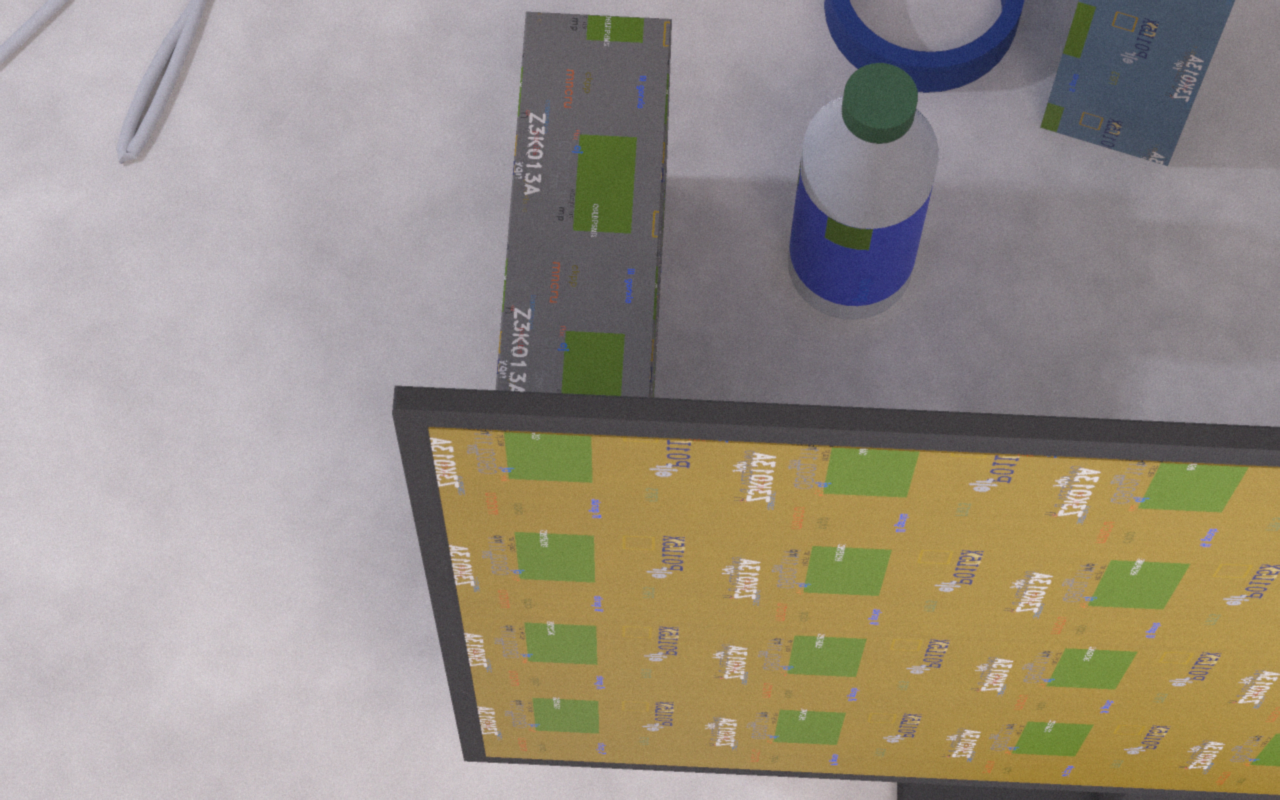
Prompt: Quick check: how far is point (73, 327) from the bottle at pixel (862, 195) in cm? Digits only.
Response: 36.5

Prompt: Depth estimate for point (357, 450), please. (in cm) Digits only.
Response: 119.9

Prompt: What's the z-distance of the bottle at pixel (862, 195) from the camera in cm? Digits only.
Response: 111.8

Prompt: How far into the scene is point (763, 735), counting from the camera in cm? Digits only.
Response: 97.0

Prompt: What depth would a depth sensor at the camera report for point (519, 234) in cm? Digits only.
Response: 107.8

